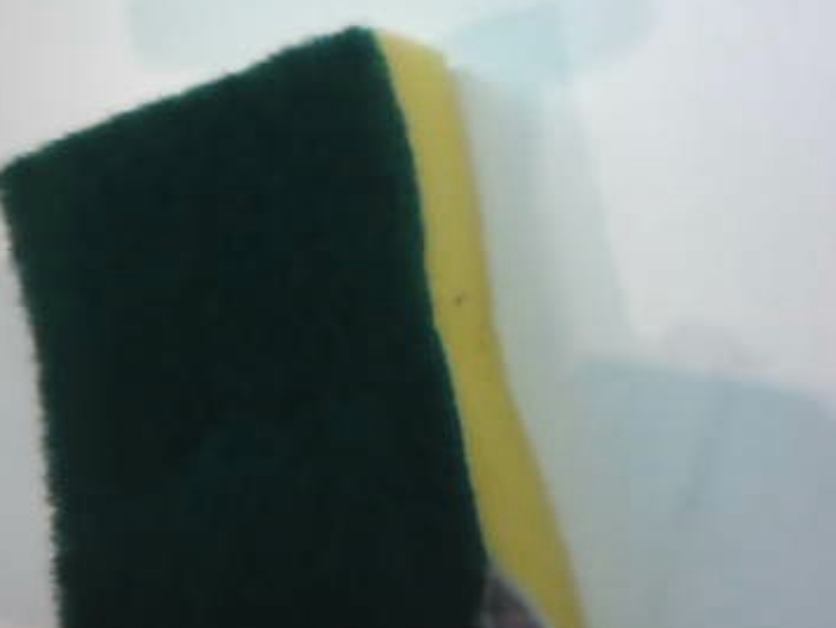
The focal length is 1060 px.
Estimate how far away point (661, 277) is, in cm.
14.7
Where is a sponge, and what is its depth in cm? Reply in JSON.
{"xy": [293, 479], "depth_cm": 14.3}
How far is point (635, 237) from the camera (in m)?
0.15
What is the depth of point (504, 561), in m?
0.13
